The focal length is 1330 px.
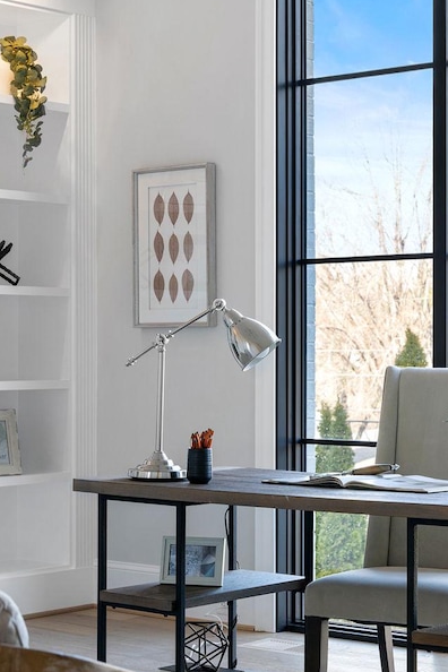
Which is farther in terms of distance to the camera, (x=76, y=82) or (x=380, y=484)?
(x=76, y=82)

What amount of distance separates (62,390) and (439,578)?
273cm

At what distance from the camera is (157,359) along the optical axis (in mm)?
5968

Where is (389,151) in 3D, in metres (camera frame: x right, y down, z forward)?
(0.66, -0.74, 5.35)

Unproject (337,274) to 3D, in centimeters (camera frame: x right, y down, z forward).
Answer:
(47, -25, 549)

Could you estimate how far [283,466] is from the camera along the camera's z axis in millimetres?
5516

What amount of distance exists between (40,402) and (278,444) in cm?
123

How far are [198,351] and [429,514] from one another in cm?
269

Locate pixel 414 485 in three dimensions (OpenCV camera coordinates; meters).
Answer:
(0.50, 0.40, 3.54)

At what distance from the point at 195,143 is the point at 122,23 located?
0.73 meters

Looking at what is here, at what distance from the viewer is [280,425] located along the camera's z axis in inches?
217

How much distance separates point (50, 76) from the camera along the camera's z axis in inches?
241

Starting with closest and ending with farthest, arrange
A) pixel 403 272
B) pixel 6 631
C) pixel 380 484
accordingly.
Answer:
pixel 6 631, pixel 380 484, pixel 403 272

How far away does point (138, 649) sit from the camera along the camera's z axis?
5.11m

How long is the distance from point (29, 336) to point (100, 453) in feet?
2.08

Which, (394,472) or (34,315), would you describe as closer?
(394,472)

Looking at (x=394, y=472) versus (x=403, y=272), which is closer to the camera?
(x=394, y=472)

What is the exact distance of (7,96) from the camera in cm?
585

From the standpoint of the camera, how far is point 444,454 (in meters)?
4.09

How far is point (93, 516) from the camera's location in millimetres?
6052

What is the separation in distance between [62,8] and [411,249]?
1997 mm

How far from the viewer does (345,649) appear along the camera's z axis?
5.16 meters

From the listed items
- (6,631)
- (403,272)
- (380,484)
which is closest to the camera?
(6,631)
